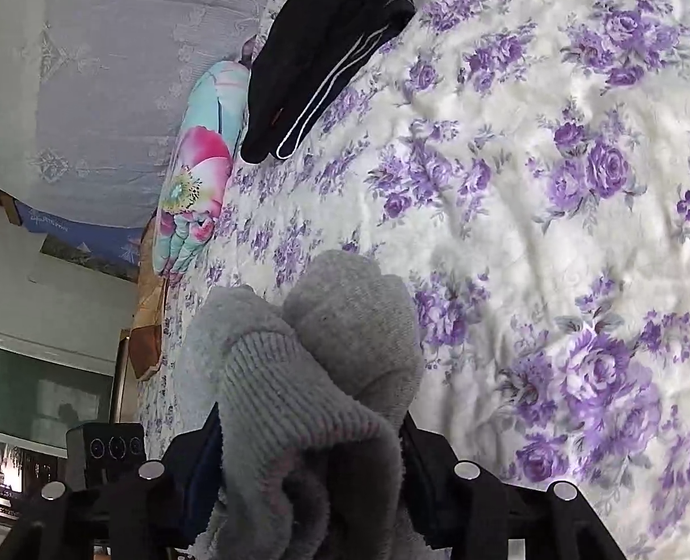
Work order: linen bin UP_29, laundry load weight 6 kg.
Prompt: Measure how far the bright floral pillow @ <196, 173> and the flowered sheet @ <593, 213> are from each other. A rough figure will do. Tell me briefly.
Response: roughly 24 inches

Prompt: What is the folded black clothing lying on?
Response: The folded black clothing is lying on a white cover with purple flowers.

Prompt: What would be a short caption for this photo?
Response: Gripper holding grey fabric over a bed

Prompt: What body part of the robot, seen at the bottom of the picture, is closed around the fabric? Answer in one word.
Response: Gripper

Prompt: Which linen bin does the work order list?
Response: The work order lists linen bin UP_29.

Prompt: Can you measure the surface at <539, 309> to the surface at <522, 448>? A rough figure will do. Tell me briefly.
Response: 2 inches

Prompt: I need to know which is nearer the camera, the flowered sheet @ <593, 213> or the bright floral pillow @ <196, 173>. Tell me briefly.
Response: The flowered sheet is nearer the lens.

